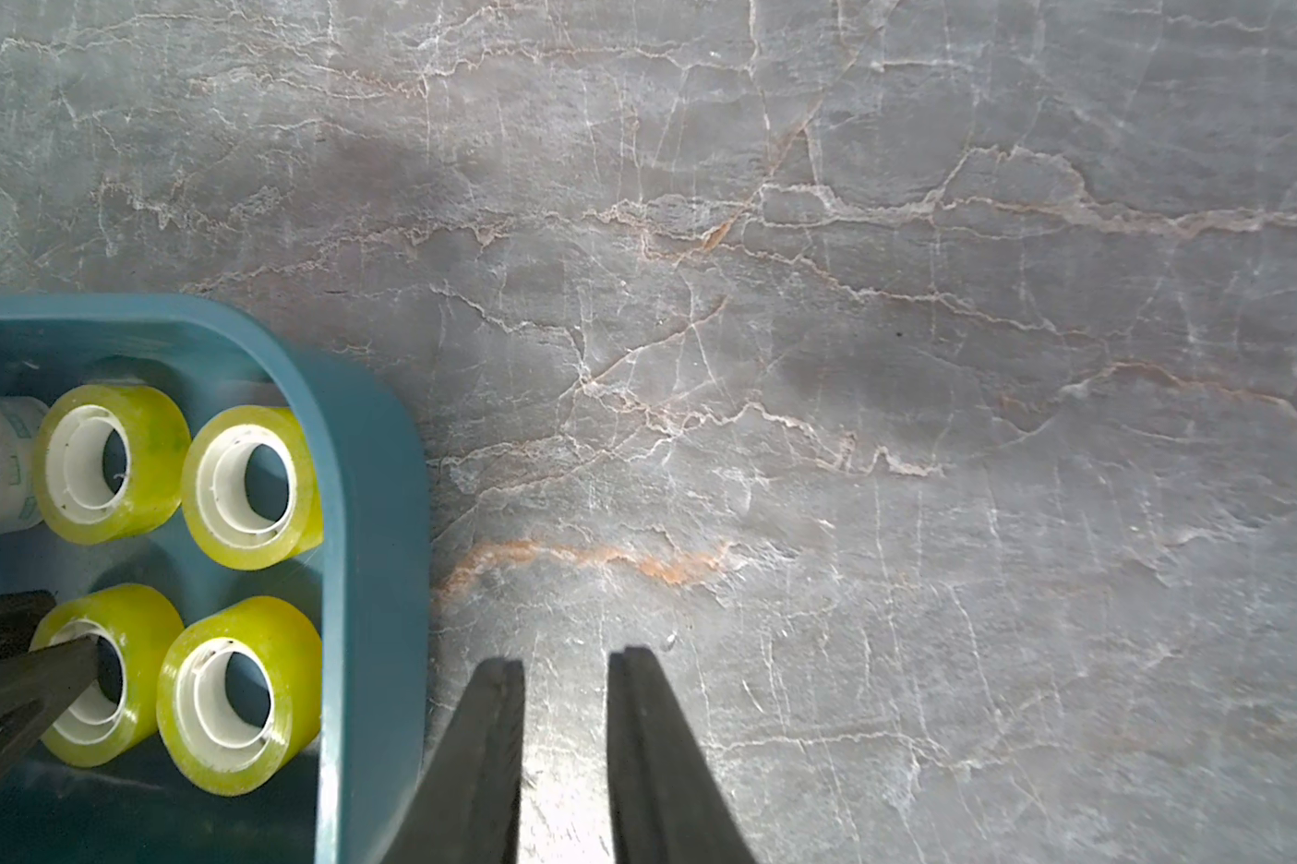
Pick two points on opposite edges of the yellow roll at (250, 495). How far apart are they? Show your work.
Real span ≈ 4.6 cm
Edges: (227, 409), (269, 565)
Apparent span = √((269 − 227)² + (565 − 409)²) = 162 px
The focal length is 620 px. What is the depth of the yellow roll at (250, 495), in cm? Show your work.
Distance from the camera = focal length × real span / apparent span = 620 × 4.6 / 162 = 17.6 cm
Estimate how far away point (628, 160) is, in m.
0.184
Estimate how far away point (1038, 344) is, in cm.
15.6
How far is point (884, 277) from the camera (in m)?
0.165
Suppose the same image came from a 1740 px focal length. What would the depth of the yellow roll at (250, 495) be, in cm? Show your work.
Distance from the camera = focal length × real span / apparent span = 1740 × 4.6 / 162 = 49.4 cm
